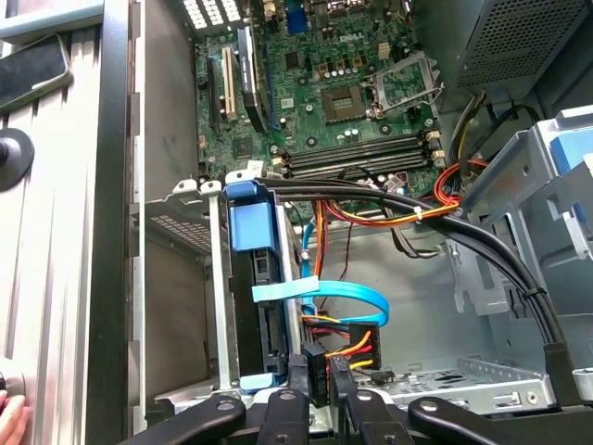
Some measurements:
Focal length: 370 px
How do the connector at (320, 356) and the disk at (245, 311) compare, which is closer to the camera?
A. the connector
B. the disk
=> A. the connector
Of pixel (15, 268) and pixel (39, 67), which lies nearer to the camera?
A. pixel (15, 268)
B. pixel (39, 67)
=> A. pixel (15, 268)
What's nearer the camera in this picture, pixel (397, 209) or pixel (6, 210)?
A. pixel (6, 210)
B. pixel (397, 209)
=> B. pixel (397, 209)
From the camera, how far is pixel (202, 76)?
A. 220 millimetres
B. 413 millimetres
C. 117 millimetres
D. 776 millimetres
=> B. 413 millimetres
distance from camera to pixel (491, 105)?
A. 1469 millimetres
B. 737 millimetres
C. 370 millimetres
=> C. 370 millimetres
